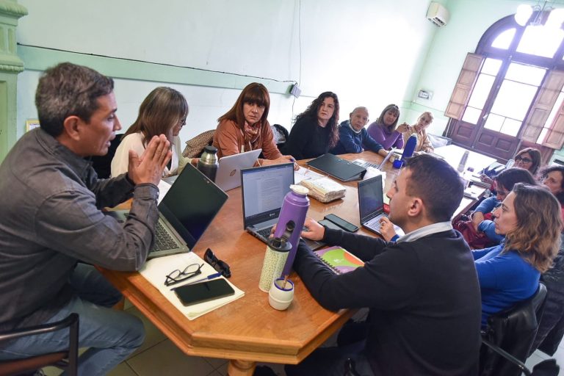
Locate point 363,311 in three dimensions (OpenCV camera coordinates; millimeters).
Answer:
(581, 886, 2383)

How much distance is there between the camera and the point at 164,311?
37.3 inches

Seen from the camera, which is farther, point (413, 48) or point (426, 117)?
point (413, 48)

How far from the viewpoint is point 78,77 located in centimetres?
95

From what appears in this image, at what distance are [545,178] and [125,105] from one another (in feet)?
11.7

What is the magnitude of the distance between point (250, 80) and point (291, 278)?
10.6ft

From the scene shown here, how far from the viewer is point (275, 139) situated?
3.28 meters

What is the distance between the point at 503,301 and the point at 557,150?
6.95 metres

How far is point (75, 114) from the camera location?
94cm

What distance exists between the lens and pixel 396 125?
4.23 metres

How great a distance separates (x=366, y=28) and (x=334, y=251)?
16.9 ft

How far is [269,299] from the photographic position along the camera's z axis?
41.6 inches

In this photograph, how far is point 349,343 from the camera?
1.56 meters

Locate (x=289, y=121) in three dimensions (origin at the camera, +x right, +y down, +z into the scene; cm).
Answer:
(12, -101, 505)

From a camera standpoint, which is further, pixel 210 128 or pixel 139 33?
pixel 210 128

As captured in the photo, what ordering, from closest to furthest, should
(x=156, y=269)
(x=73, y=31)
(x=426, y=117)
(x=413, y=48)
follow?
(x=156, y=269) → (x=73, y=31) → (x=426, y=117) → (x=413, y=48)

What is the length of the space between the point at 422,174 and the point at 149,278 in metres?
0.99

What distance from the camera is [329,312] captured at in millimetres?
1103

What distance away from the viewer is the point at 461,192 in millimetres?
1166

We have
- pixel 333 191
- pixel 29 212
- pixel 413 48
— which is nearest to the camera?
pixel 29 212

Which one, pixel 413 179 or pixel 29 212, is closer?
pixel 29 212

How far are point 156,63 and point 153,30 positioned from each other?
0.27 m

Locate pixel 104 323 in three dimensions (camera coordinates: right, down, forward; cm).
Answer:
(-60, 46, 113)
